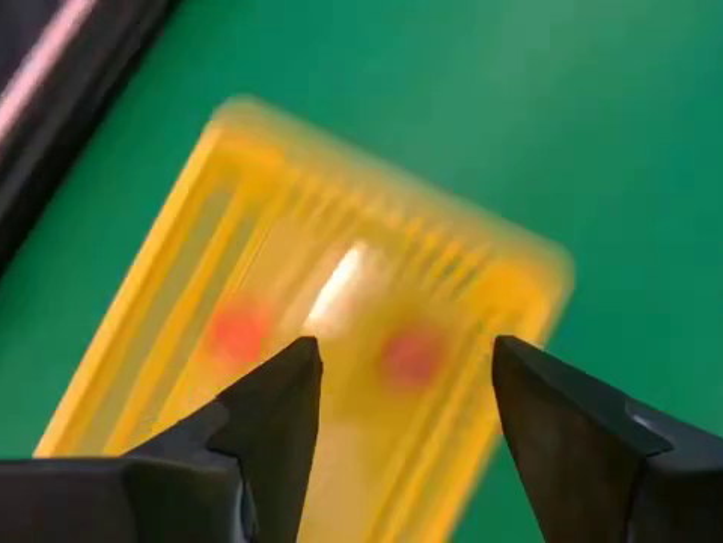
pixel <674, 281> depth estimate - 179mm.
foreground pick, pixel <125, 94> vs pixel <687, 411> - Pixel <687, 411>.
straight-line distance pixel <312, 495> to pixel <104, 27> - 201mm.
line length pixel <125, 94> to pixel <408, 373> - 163mm.
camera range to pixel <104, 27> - 198mm.
